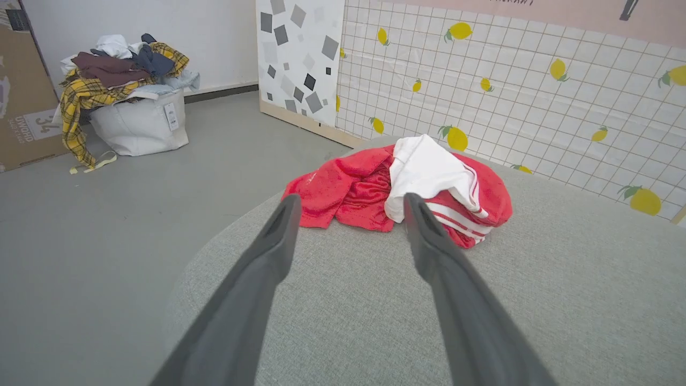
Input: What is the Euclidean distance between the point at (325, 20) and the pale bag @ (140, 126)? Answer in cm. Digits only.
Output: 86.4
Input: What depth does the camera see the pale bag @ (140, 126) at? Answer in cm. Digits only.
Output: 101.4
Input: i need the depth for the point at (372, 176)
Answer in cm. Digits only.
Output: 33.2
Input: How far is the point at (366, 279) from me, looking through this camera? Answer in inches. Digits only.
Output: 9.8
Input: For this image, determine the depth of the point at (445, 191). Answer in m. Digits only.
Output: 0.265
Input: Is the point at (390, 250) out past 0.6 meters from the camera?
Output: No.
